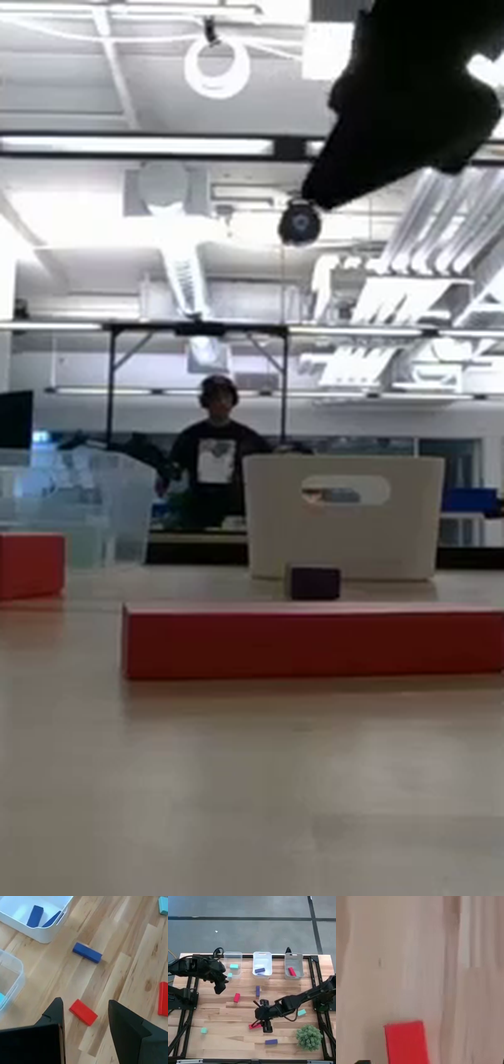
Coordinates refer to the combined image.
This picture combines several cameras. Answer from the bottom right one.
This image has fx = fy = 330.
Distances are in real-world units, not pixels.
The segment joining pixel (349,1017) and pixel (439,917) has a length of 11.3 centimeters.
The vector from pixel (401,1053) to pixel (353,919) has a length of 12.6 centimeters.
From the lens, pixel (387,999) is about 26.0 centimeters away.
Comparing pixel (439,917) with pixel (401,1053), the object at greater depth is pixel (439,917).
